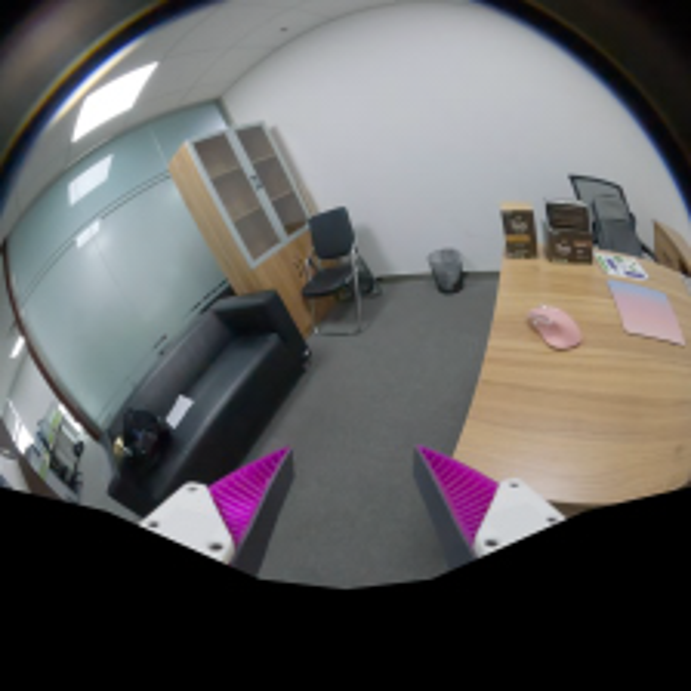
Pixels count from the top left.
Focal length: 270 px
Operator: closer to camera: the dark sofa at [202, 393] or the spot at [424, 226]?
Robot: the dark sofa at [202, 393]
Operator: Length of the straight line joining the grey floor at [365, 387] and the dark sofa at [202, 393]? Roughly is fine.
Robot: roughly 1.0 m
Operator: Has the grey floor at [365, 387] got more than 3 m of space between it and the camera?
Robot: no
